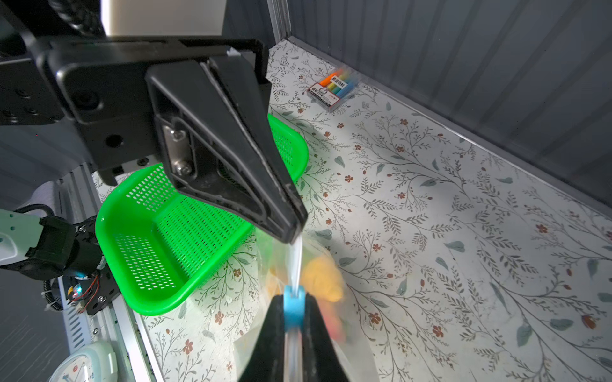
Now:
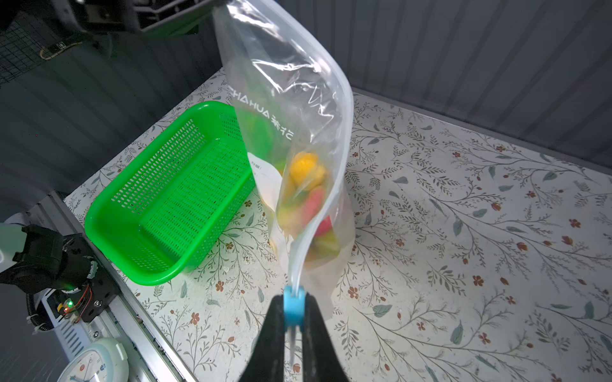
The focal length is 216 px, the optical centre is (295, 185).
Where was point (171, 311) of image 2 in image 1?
[167, 330]
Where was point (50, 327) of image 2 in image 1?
[60, 307]
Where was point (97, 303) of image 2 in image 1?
[101, 298]
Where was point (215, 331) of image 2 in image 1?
[206, 369]
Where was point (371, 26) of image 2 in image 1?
[461, 33]
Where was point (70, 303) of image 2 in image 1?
[79, 289]
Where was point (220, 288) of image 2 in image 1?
[219, 321]
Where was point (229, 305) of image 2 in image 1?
[225, 344]
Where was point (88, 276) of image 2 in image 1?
[97, 267]
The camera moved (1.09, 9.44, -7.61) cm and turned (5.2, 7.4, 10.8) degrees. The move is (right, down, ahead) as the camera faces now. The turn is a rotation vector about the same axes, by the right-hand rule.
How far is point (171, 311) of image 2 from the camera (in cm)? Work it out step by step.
Match in image 1: (167, 330)
Lens distortion: small, but non-square pixels can throw off triangulation
Depth by eye: about 40.4 cm
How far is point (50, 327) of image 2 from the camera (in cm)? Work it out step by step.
Match in image 1: (60, 307)
Lens distortion: small, but non-square pixels can throw off triangulation
Depth by eye: about 42.2 cm
